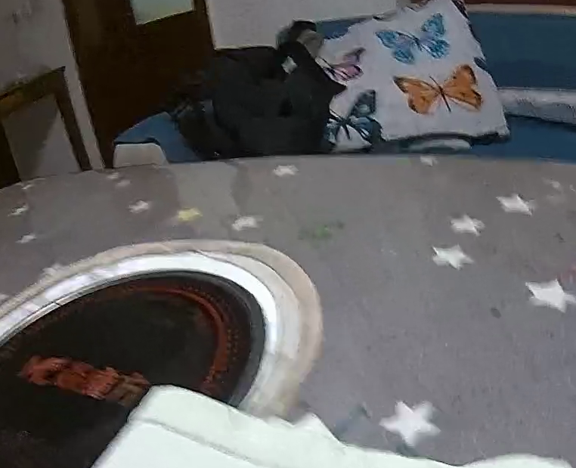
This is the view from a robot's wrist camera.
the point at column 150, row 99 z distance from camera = 278cm.
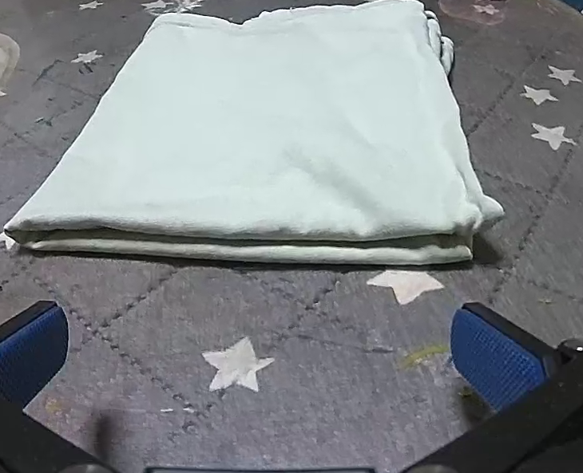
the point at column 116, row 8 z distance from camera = 49cm.
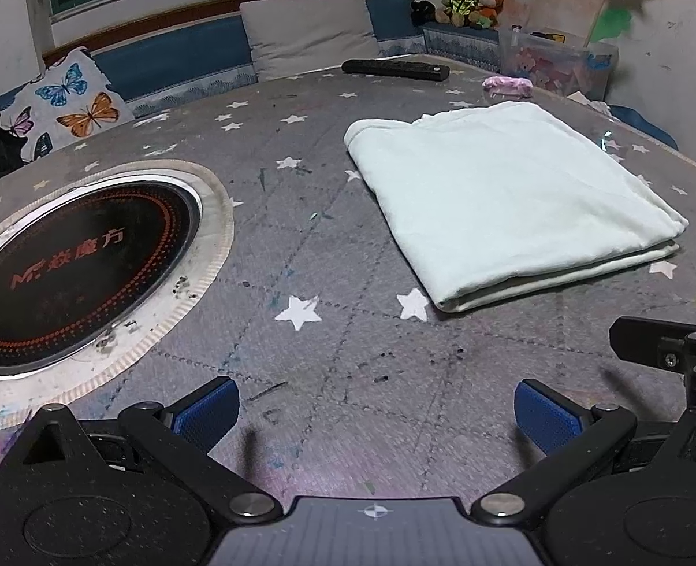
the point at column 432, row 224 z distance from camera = 25cm.
